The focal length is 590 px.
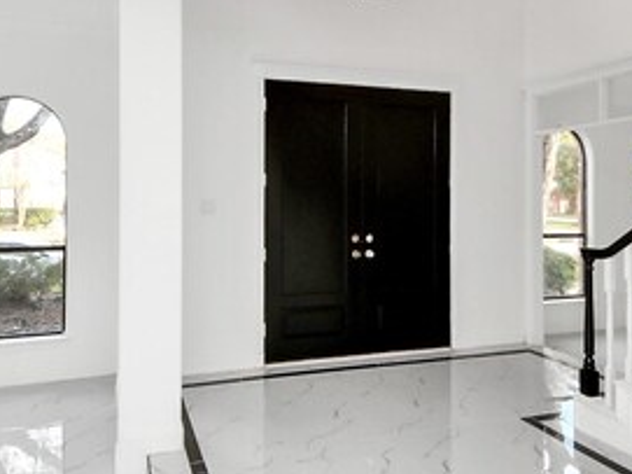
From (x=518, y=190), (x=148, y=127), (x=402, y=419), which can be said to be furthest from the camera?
(x=518, y=190)

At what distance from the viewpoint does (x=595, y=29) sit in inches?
182

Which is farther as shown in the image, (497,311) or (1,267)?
(497,311)

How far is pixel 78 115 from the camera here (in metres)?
4.55

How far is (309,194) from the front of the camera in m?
4.74

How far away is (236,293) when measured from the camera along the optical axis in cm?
458

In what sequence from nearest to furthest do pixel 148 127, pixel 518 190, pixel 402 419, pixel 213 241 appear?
pixel 148 127 → pixel 402 419 → pixel 213 241 → pixel 518 190

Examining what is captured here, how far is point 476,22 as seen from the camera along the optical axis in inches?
204

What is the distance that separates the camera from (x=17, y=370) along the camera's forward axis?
14.8 feet

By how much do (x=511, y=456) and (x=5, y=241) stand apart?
3841mm

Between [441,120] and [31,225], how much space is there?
3.50m

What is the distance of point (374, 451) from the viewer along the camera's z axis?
3237 mm

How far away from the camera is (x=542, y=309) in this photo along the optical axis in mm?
5461

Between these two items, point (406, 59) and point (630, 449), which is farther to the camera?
point (406, 59)

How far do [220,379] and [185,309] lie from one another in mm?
576

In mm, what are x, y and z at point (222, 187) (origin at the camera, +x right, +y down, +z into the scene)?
(-726, -392, 4483)

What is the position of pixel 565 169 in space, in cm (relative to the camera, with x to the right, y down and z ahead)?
(264, -75, 638)

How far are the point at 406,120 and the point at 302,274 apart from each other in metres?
1.57

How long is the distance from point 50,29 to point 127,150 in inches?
84.5

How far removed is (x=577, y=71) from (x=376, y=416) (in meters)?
3.18

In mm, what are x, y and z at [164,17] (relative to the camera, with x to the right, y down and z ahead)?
(-804, -1163, 2998)

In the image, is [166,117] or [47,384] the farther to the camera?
[47,384]

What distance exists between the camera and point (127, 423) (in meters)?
3.09
